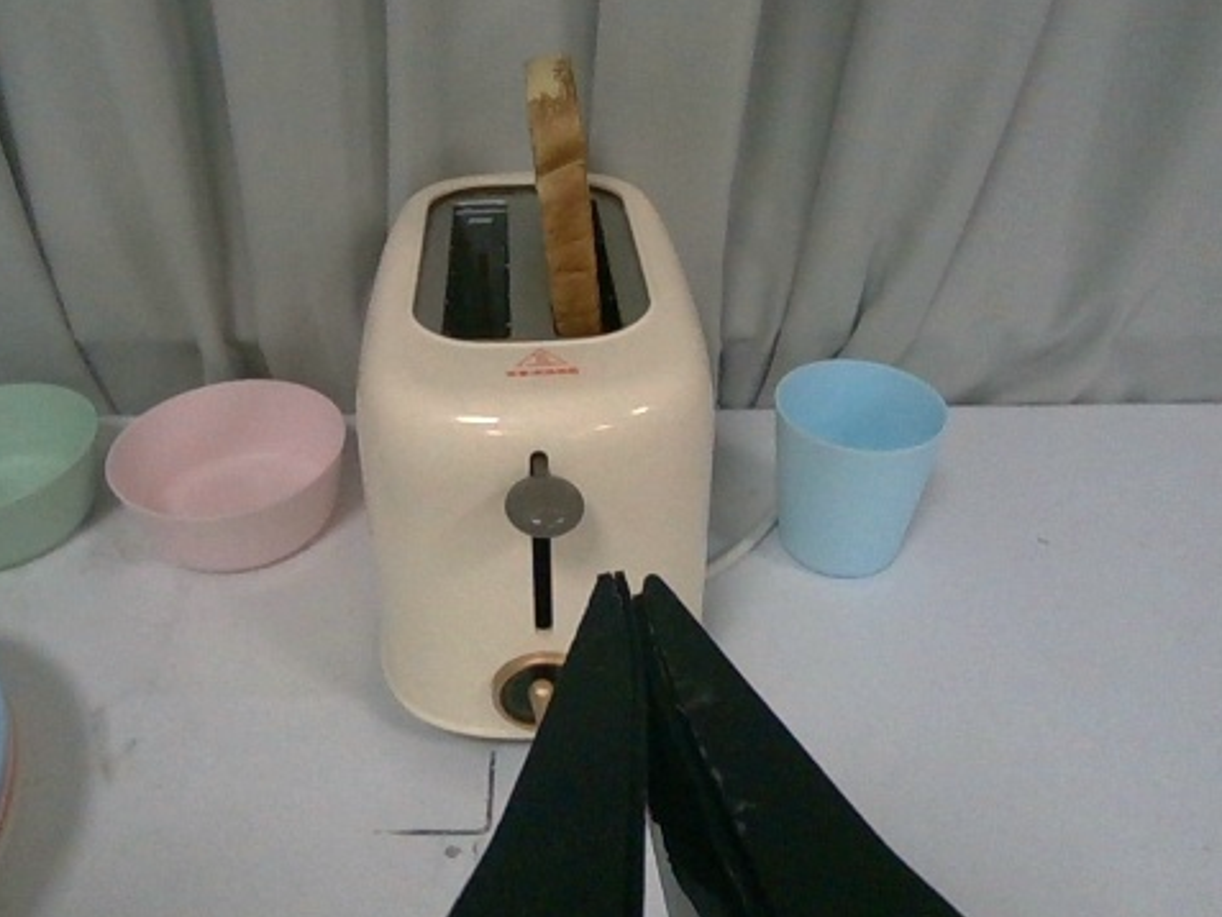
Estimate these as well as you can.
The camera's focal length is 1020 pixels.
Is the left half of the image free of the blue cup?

Yes

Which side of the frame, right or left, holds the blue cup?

Right

